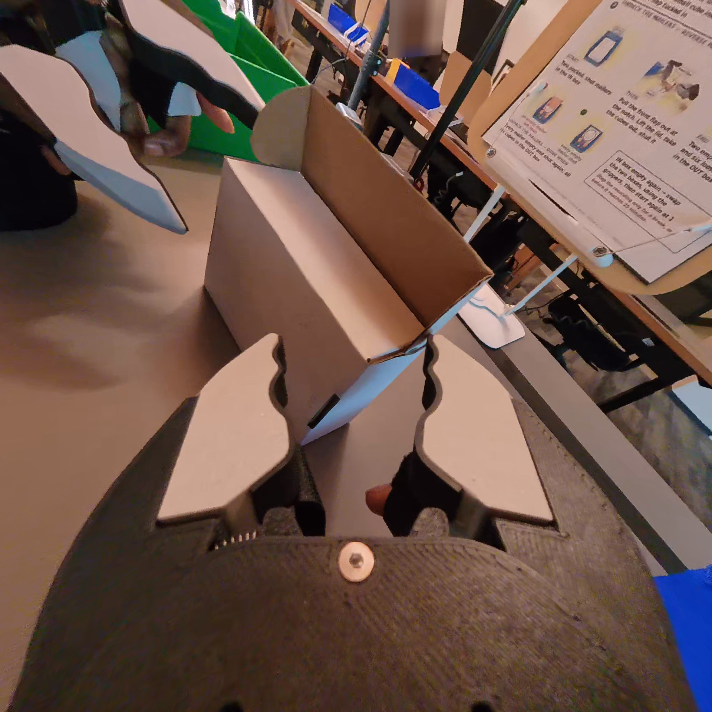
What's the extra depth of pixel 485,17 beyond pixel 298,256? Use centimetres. Roughly 122.6 cm.
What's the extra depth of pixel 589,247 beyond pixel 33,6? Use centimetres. Roughly 21.0 cm.
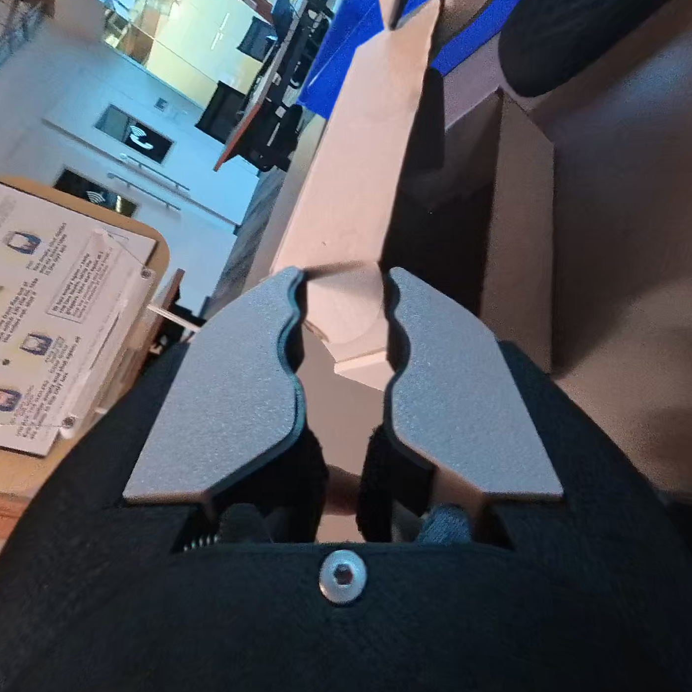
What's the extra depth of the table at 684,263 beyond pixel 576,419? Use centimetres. Roughly 8.0 cm.
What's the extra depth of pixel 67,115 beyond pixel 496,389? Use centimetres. Roughly 422.0 cm.
